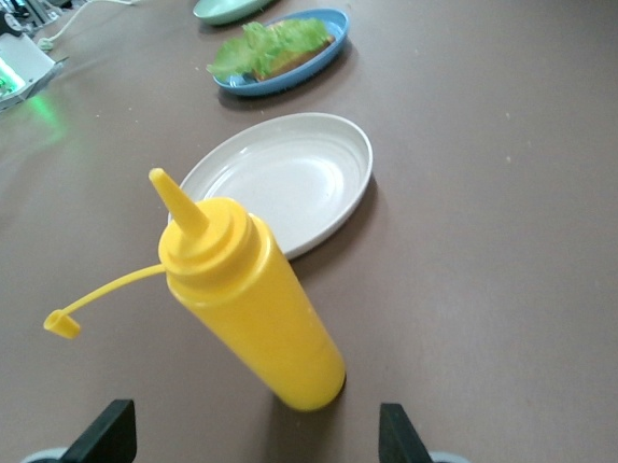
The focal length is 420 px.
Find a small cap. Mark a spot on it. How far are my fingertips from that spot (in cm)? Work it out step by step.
Where the fingertips would meet: at (261, 411), depth ~ 16.4 cm
Small cap: at (60, 323), depth ~ 17.7 cm
Forward = object depth - fingertip depth = 17.7 - 16.4 = 1.3 cm
Right of the fingertips ~ -8.7 cm
Down from the fingertips ~ -3.3 cm
Straight-line distance = sqrt(forward**2 + right**2 + down**2) = sqrt(1.3**2 + (-8.7)**2 + (-3.3)**2) = 9.4 cm
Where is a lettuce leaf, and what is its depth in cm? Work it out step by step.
Position in the image: (263, 47)
Opposite edges: (211, 73), (315, 18)
Apparent span = sqrt((315 - 211)**2 + (73 - 18)**2) = 118 px
Actual span ~ 15.7 cm
Distance = focal length * actual span / apparent span = 420 * 15.7 / 118 = 55.9 cm
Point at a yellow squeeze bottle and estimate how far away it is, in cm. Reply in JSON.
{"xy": [227, 269], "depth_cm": 14.9}
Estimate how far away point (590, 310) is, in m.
0.237
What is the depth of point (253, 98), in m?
0.551
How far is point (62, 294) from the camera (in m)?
0.420
